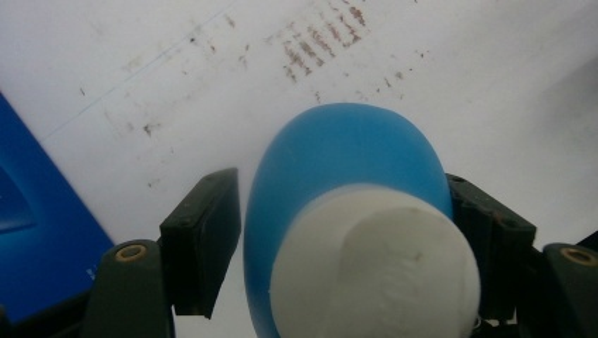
Please report the distance between the lens and pixel (184, 248).
Answer:
roughly 72 mm
How far is pixel (411, 16) located from pixel (184, 49)?
Answer:
roughly 171 mm
Please tell me the depth of pixel (411, 16) as seen from the camera.
Answer:
roughly 226 mm
What's the depth to pixel (51, 86)?
Answer:
roughly 232 mm
the depth at pixel (21, 116)?
Answer:
roughly 233 mm
What is the direct line distance between pixel (51, 86) and pixel (247, 111)?
Answer:
roughly 152 mm
Tell me the distance between pixel (184, 248) and pixel (21, 116).
Answer:
roughly 253 mm
